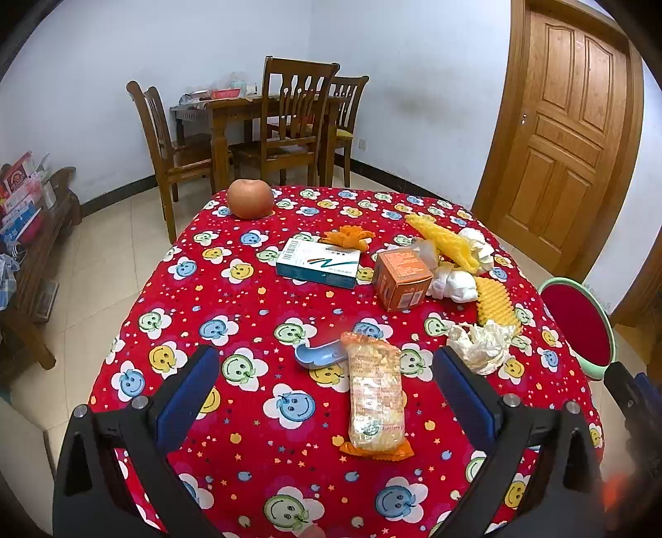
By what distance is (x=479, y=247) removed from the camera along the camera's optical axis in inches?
10.74

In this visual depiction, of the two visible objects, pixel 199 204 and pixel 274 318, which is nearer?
pixel 274 318

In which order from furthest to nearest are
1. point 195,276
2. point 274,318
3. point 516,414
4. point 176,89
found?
point 176,89 > point 195,276 > point 274,318 > point 516,414

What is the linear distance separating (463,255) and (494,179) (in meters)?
1.645

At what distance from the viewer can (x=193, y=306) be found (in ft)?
0.786

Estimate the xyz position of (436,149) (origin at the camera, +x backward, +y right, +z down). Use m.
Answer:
(-1.597, 0.798, -0.915)

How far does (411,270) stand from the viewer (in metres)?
0.243

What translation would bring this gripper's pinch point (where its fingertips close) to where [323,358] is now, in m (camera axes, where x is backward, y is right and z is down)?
(-0.070, -0.004, 0.034)

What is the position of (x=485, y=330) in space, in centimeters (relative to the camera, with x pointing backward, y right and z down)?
(-19.7, 14.3, 5.1)

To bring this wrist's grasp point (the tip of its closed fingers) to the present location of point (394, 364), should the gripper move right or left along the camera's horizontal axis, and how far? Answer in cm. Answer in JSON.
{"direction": "right", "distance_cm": 5.2}

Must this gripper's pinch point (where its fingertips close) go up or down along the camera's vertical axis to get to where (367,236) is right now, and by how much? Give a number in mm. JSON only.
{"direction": "up", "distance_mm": 78}

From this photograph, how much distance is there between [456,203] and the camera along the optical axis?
1655 millimetres

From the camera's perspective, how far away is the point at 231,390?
177 mm

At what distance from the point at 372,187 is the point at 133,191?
7.257 ft

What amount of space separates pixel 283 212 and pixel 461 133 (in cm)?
163.8

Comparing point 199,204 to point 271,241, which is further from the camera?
point 199,204

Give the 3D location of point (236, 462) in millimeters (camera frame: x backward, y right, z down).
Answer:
(-133, -64, 131)

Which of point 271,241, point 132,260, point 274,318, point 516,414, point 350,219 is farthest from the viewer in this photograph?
point 132,260

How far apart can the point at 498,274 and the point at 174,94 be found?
2.460 metres

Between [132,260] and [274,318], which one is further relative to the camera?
[132,260]

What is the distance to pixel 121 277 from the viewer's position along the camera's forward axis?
1.028m

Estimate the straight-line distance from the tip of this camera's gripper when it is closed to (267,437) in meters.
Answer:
0.096

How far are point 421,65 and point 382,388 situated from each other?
2.095 m

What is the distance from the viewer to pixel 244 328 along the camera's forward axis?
0.742ft

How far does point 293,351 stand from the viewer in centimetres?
21.3

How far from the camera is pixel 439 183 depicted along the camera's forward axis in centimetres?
170.5

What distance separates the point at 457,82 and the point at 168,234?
2154mm
